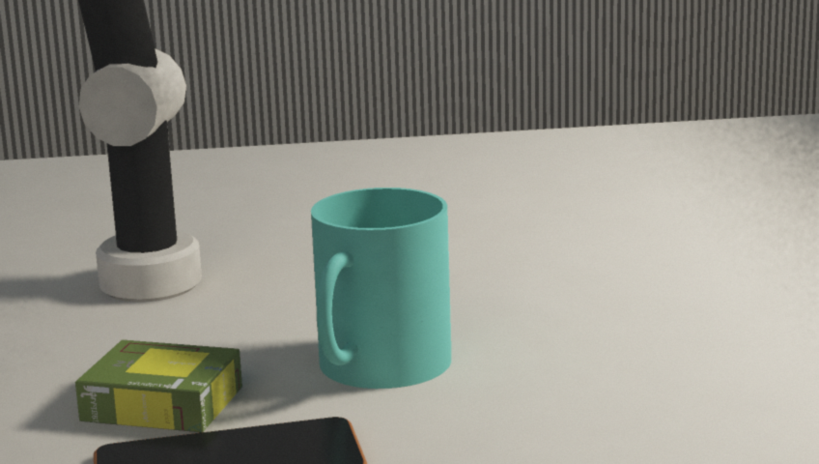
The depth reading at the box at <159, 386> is 98.5 cm.
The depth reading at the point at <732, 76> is 345.3 cm.
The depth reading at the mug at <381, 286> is 101.6 cm.
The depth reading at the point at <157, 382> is 99.1 cm.
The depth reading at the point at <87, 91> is 115.9 cm.
